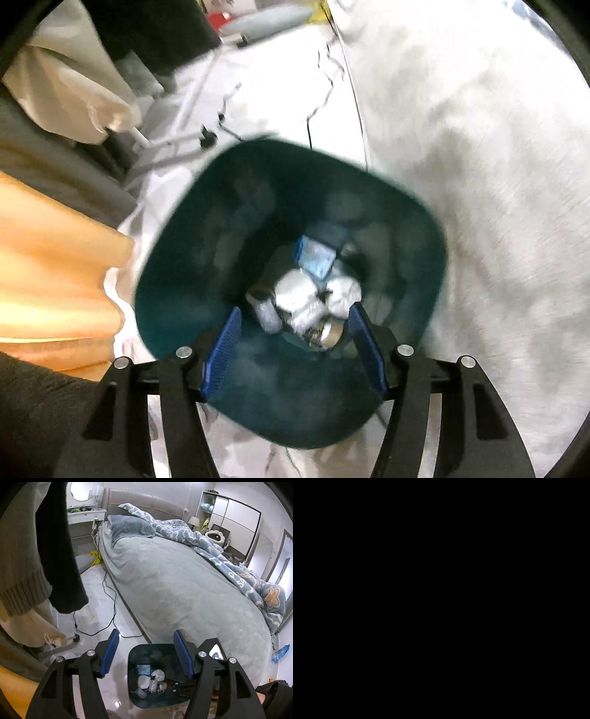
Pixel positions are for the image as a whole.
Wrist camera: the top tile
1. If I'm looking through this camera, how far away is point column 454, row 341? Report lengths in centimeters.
~10.7 centimetres
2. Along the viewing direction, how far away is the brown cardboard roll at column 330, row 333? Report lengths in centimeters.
~36.7 centimetres
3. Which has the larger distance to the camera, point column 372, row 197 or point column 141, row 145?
point column 141, row 145
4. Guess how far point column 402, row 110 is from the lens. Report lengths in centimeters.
~18.4 centimetres
